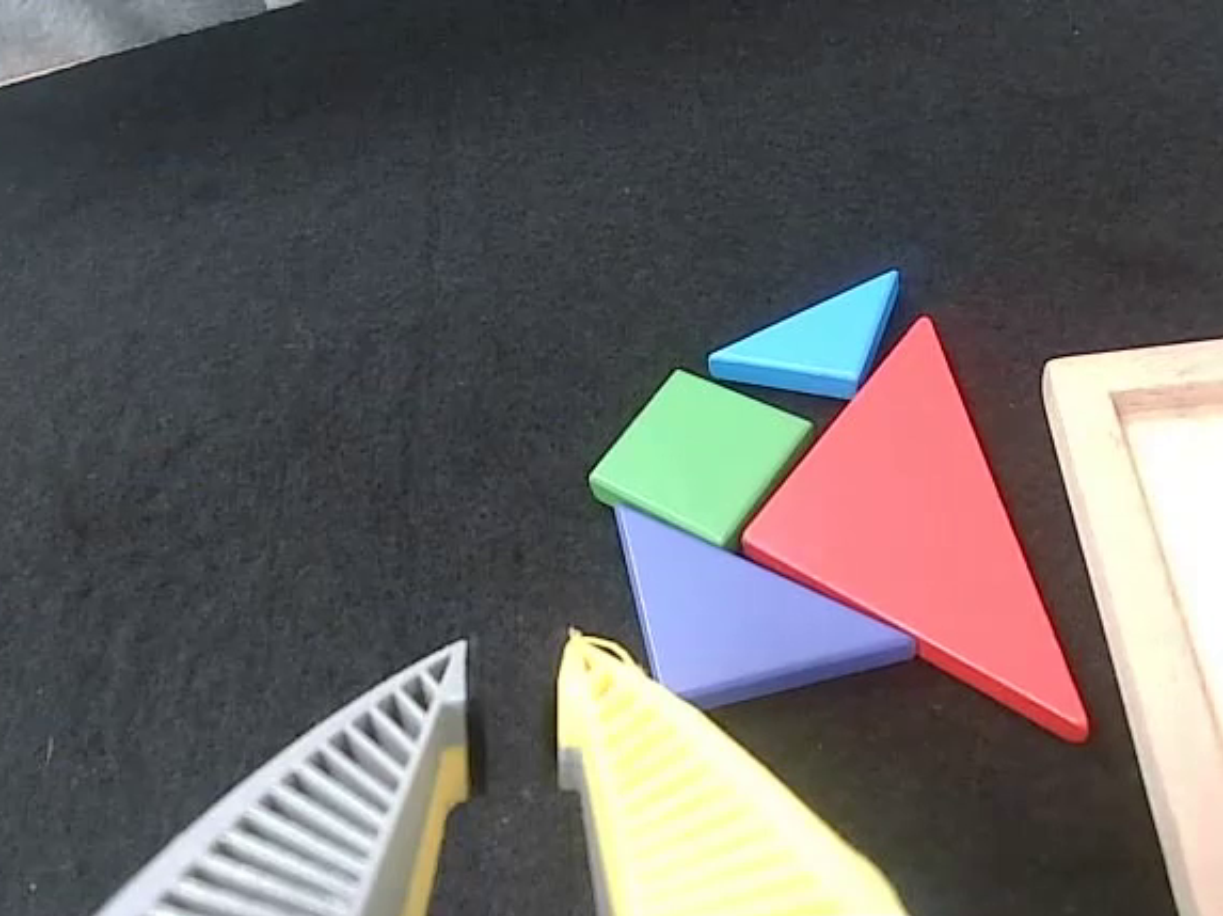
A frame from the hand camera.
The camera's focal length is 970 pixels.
### How much jaw opening does the green square require, in centimetres?
3.4 cm

### Give me the direct distance from the blue triangle at (x=816, y=351) to the green square at (x=707, y=449). I need it in centimetres.
3.6 cm

### Compute the depth of the red triangle at (x=886, y=522) in camera coordinates. I need it in centimetres.
19.0 cm

### Could you estimate how far the blue triangle at (x=816, y=351) is from the camera, in centimetres?
21.8 cm

